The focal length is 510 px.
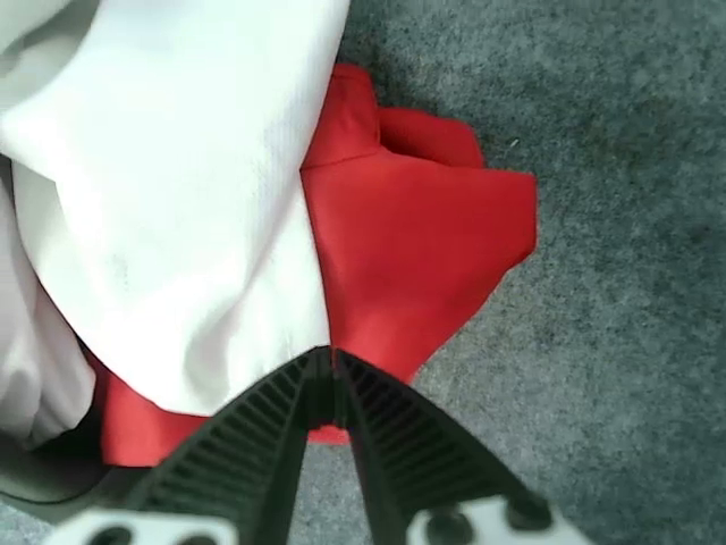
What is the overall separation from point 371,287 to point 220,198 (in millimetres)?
47

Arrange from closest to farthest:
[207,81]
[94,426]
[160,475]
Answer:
[160,475] < [207,81] < [94,426]

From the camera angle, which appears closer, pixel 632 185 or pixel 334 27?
pixel 334 27

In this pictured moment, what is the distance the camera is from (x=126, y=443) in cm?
17.0

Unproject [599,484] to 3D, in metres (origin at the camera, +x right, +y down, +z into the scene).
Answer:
(0.104, 0.091, 0.218)

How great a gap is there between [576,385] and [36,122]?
202mm

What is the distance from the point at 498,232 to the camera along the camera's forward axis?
138mm

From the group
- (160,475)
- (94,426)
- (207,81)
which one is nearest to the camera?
(160,475)

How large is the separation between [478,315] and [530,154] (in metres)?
0.062

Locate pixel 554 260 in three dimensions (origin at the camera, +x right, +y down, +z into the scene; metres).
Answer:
(0.075, -0.003, 0.193)

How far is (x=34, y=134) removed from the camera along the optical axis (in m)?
0.117

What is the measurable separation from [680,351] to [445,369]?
93mm

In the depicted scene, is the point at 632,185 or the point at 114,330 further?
the point at 632,185

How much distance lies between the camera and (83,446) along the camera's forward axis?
0.573 ft

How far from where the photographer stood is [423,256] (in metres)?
0.140

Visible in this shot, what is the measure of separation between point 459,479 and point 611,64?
0.148 meters

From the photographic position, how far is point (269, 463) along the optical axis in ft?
0.300

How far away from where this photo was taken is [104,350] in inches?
5.21

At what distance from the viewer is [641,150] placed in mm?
179

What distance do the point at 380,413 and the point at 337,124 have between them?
0.266 feet

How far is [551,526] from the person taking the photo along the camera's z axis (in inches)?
2.93

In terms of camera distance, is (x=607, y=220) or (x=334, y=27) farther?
(x=607, y=220)

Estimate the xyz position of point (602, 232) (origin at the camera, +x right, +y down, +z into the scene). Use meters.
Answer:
(0.092, -0.013, 0.189)
